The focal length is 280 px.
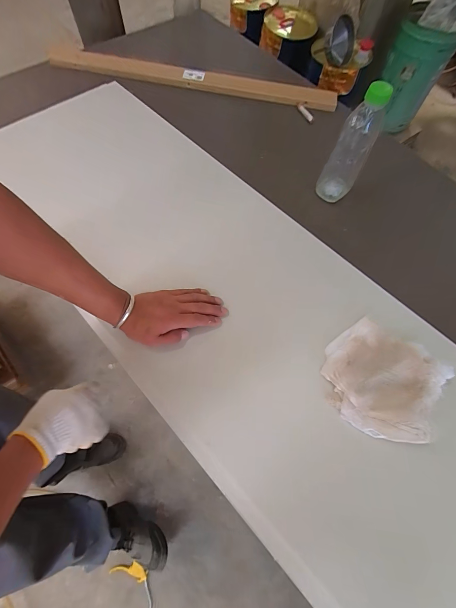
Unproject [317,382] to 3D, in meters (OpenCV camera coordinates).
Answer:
(0.141, 0.127, 0.446)

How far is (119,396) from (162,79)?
1.029m

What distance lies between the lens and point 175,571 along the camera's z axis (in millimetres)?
822

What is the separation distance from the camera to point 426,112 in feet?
6.202

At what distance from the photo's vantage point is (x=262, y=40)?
1.448 meters

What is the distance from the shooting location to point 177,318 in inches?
17.79

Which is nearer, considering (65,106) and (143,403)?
(65,106)

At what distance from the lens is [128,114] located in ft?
2.481

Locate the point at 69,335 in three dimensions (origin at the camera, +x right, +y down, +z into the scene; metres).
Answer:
(-0.664, 0.136, 1.150)

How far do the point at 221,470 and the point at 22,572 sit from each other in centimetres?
46.0

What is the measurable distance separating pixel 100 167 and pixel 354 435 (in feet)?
2.837

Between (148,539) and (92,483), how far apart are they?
11.39 inches

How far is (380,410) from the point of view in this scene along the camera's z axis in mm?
420

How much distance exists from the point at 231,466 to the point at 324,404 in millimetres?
167

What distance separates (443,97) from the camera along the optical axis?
190.3 cm

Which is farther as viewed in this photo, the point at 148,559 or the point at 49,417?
the point at 148,559

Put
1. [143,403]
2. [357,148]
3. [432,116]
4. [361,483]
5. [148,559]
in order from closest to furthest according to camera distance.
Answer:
[361,483] → [357,148] → [148,559] → [143,403] → [432,116]

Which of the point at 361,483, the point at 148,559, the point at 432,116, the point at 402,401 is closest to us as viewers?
the point at 361,483

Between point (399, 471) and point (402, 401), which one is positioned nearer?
point (399, 471)

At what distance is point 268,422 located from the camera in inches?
16.38

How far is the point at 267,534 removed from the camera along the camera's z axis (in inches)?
14.29

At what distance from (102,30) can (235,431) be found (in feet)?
4.284

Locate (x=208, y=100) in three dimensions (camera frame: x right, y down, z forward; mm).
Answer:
(-59, -586, 870)
